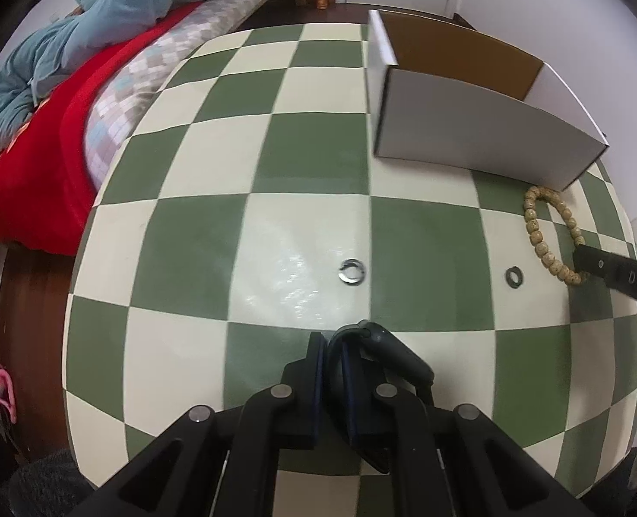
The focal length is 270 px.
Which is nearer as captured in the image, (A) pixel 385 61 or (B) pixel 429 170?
(A) pixel 385 61

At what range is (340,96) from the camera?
0.20m

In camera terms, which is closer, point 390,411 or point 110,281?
point 390,411

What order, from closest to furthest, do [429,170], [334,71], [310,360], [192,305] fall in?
[310,360] → [192,305] → [429,170] → [334,71]

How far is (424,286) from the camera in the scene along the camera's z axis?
13.6cm

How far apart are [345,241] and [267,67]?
0.709 feet

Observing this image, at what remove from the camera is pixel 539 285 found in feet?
0.43

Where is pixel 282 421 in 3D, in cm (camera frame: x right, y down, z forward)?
(-1.1, 4.6, 6.5)

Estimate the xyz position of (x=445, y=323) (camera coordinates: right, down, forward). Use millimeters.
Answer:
(68, 35, 129)

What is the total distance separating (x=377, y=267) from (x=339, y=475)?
0.12 meters

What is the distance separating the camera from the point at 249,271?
14.5 centimetres

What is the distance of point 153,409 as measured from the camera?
118 millimetres

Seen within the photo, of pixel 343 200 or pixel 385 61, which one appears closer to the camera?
pixel 385 61

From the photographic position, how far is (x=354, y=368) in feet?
0.28

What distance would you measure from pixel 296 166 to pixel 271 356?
11.8 cm

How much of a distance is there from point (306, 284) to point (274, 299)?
1.9 cm

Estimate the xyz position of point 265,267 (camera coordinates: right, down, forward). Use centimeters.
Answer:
(-2.9, 0.5, 14.5)

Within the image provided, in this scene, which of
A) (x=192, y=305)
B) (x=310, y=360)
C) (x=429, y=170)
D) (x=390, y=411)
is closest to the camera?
(x=390, y=411)

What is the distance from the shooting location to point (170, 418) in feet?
0.38

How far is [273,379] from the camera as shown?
0.407ft

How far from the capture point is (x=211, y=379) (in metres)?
0.12

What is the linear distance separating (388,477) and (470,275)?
4.89 inches

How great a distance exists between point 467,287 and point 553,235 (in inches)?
3.96
